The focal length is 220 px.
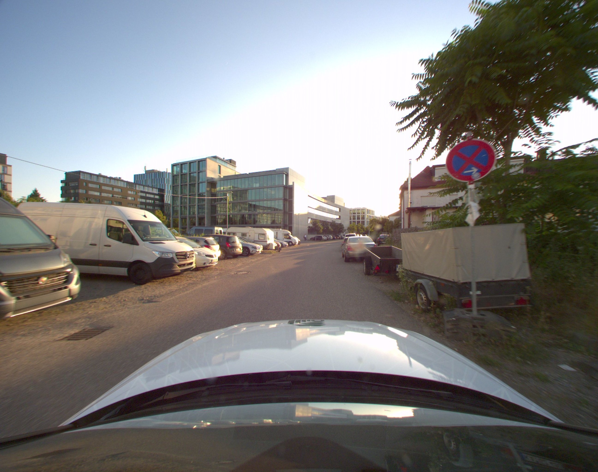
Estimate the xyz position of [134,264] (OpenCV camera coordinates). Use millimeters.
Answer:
(-5493, 954, 7286)

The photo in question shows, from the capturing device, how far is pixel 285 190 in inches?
2416

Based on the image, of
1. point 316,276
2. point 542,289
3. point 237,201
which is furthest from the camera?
point 237,201

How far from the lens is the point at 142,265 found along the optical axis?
7123mm

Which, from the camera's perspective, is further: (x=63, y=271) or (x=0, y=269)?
(x=63, y=271)

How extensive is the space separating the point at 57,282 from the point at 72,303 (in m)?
1.13

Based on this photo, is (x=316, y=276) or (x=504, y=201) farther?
(x=316, y=276)

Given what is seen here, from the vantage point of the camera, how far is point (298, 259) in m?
15.1

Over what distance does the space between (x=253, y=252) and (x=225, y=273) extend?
26.1 feet

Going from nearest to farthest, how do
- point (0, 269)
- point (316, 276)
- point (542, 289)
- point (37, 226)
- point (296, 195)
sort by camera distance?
point (0, 269) < point (542, 289) < point (37, 226) < point (316, 276) < point (296, 195)

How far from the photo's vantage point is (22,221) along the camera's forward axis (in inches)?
188

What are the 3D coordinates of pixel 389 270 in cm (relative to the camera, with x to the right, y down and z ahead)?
(271, 110, 703)

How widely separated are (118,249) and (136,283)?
1.22 meters

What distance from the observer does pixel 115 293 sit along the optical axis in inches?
237

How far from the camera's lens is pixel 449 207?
15.9ft

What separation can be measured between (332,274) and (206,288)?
4592 mm

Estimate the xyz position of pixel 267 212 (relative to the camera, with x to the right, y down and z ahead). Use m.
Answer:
(-9.73, -5.97, 60.82)

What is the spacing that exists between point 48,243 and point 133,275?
100 inches

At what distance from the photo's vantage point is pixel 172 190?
248 feet

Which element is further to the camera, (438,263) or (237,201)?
(237,201)

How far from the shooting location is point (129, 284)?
23.2 feet

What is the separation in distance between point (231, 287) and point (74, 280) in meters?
3.48

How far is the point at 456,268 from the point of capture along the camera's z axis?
3679mm
